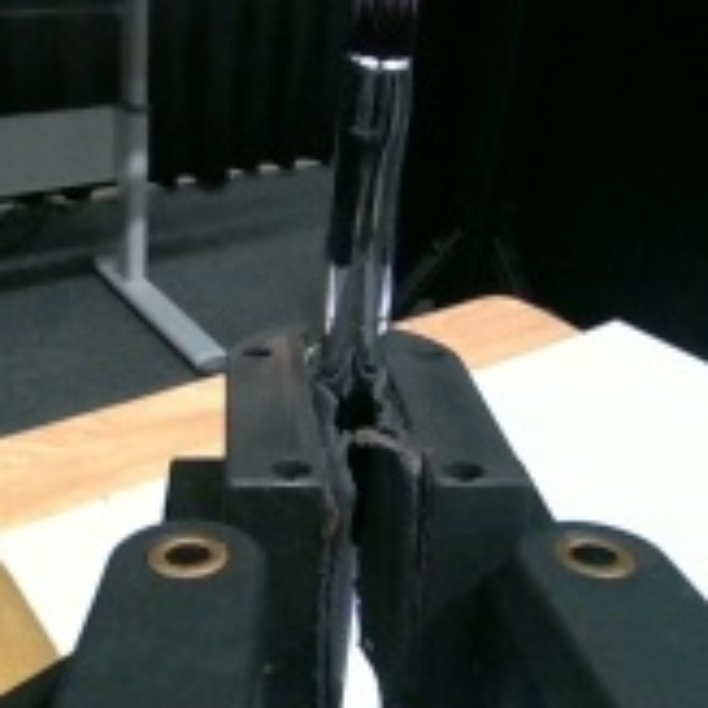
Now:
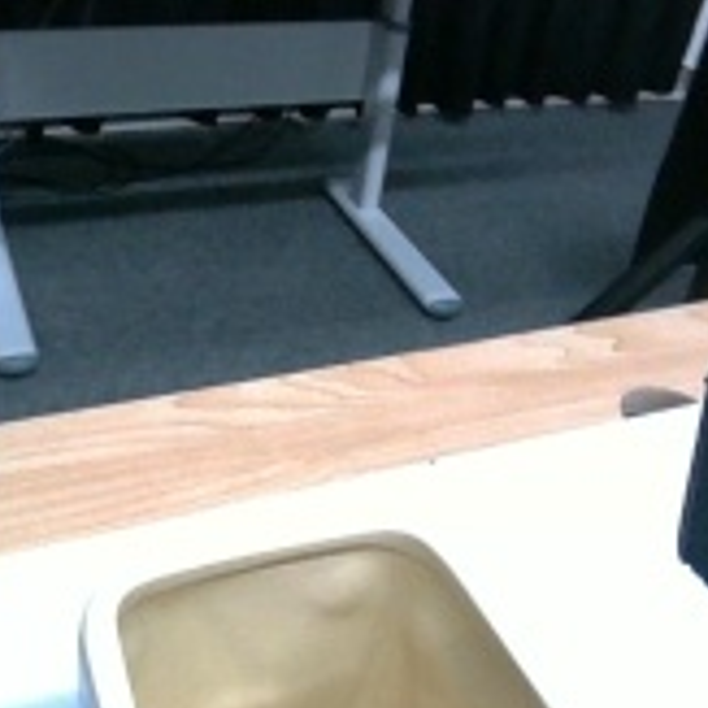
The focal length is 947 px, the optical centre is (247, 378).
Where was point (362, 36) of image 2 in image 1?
[106, 121]
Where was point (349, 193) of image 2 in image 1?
[116, 268]
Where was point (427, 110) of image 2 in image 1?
[186, 182]
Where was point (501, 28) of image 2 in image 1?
[244, 102]
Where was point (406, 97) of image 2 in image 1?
[159, 173]
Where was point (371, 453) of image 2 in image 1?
[61, 502]
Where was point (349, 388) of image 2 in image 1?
[45, 448]
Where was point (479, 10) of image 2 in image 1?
[221, 88]
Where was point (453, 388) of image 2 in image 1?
[139, 435]
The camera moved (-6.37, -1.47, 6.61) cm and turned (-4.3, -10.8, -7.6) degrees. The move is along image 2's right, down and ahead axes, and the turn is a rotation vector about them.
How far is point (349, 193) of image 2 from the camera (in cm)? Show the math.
In image 1: (116, 268)
Lens distortion: small
Without the rotation = (116, 268) rotated by (4.3, 10.8, 7.6) degrees = (315, 192)
Parallax in x = 315 - 349 = -34 px
Pixels from centre = 315 - 247 = 68 px
Depth = (focal length * move right - pixels from centre * move ahead) / parallax = (947 * (-6.37) - 68 * 6.61) / (-34) = (-6032.39 - 449.48) / (-34) = -6481.87 / (-34) = 190.6 cm
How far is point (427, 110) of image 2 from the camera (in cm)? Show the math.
In image 1: (186, 182)
Lens distortion: small
Without the rotation = (186, 182) rotated by (4.3, 10.8, 7.6) degrees = (397, 110)
Parallax in x = 397 - 427 = -30 px
Pixels from centre = 397 - 247 = 150 px
Depth = (focal length * move right - pixels from centre * move ahead) / parallax = (947 * (-6.37) - 150 * 6.61) / (-30) = (-6032.39 - 991.5) / (-30) = -7023.89 / (-30) = 234.1 cm
